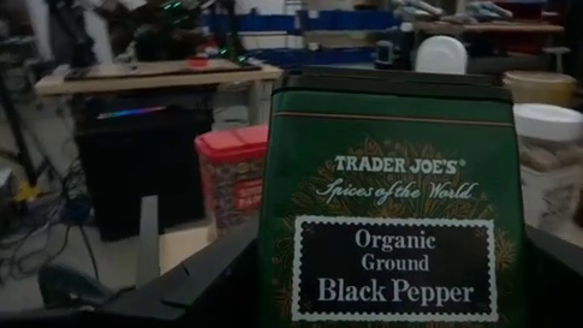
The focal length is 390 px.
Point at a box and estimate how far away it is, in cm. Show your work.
Pixel: (392, 298)
Edges: (260, 224), (523, 224)
Size in the image = 523 - 260 = 263 px
True size ≈ 5.8 cm
Depth = focal length * true size / size in the image = 390 * 5.8 / 263 = 8.6 cm
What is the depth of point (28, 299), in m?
1.561
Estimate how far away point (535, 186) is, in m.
0.242
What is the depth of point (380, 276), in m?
0.081
